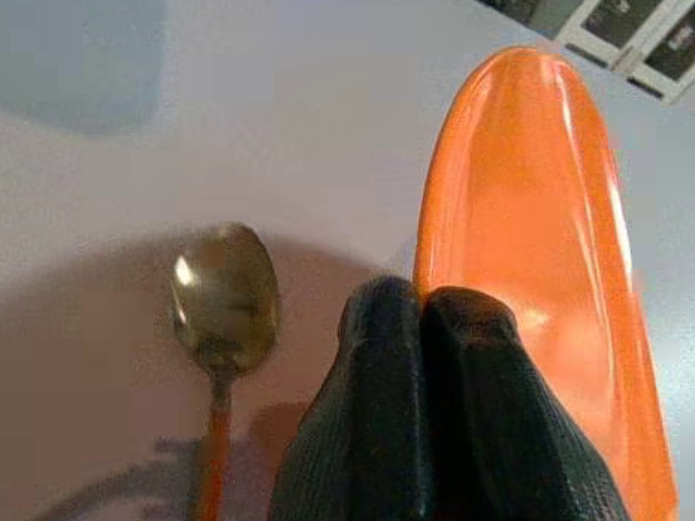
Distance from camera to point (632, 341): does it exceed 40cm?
No.
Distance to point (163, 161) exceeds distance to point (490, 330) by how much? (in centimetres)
18.6cm.
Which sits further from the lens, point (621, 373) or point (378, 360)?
Point (621, 373).
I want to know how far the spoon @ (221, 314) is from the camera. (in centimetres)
20.8cm.
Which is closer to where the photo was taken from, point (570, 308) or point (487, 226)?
Point (487, 226).
